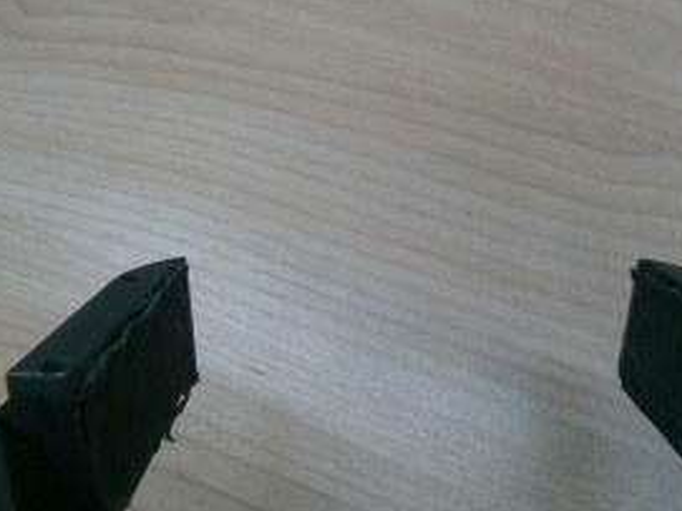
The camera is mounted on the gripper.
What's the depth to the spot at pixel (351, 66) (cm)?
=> 18cm
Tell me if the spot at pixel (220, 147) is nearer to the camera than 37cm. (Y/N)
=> Y
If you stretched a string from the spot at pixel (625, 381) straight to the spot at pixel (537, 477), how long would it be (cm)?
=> 3cm
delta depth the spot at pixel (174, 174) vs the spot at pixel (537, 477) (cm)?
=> 5cm
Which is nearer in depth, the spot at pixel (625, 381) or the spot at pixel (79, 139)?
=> the spot at pixel (625, 381)
